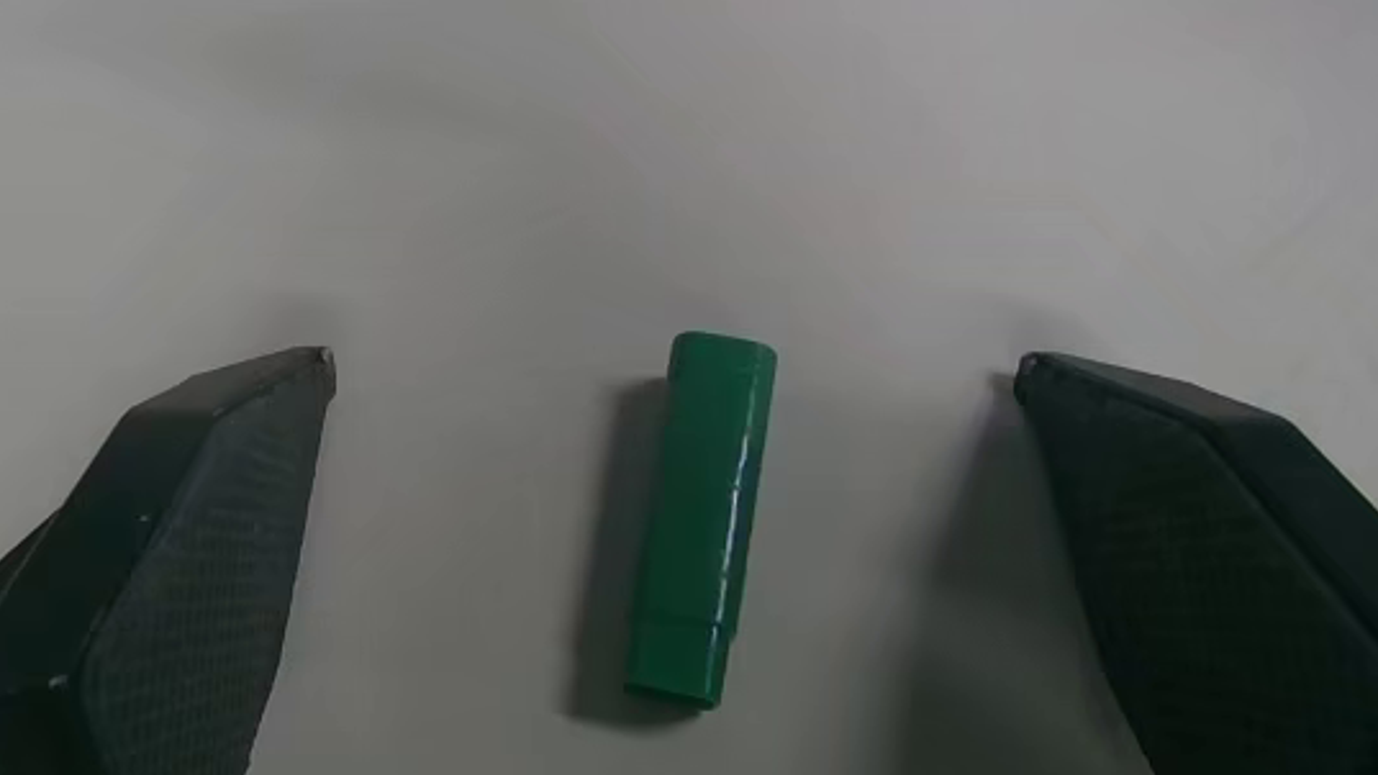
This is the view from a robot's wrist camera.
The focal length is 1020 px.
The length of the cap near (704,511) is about 32mm.
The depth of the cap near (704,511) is 87mm.
